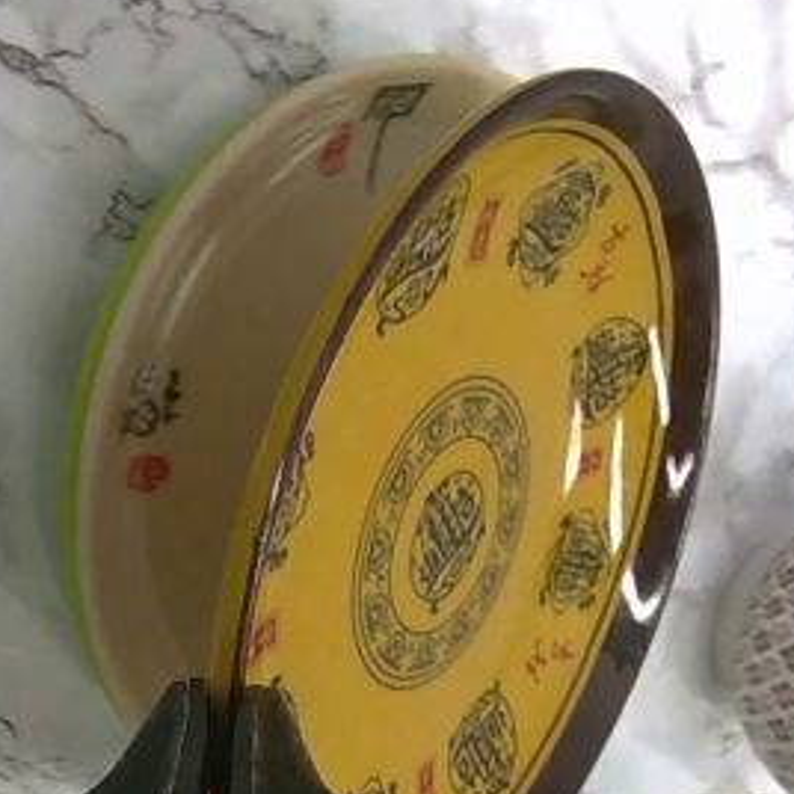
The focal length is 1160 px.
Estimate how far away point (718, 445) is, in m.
0.346
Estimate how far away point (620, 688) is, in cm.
25.1
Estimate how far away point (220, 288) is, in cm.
19.1
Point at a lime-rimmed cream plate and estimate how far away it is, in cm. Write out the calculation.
Pixel: (214, 303)
Edge pixels: (80, 624), (377, 61)
Size in the image = √((377 − 80)² + (624 − 61)²) = 637 px
True size ≈ 11.0 cm
Distance from the camera = focal length × true size ÷ size in the image = 1160 × 11.0 ÷ 637 = 20.0 cm
